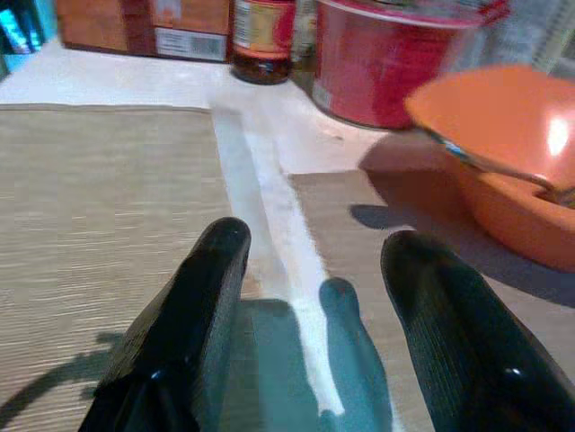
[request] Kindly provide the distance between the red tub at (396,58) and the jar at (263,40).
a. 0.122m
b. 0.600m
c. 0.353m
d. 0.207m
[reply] a
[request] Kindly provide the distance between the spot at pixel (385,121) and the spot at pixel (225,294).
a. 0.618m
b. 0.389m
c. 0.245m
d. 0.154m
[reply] c
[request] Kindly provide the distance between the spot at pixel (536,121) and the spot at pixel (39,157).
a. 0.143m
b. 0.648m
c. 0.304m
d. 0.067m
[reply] c
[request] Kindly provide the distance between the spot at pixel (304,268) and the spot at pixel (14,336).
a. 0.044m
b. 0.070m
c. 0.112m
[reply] c
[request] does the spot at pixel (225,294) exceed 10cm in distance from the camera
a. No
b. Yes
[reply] a
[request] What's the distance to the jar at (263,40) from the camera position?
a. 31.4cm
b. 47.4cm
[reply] a
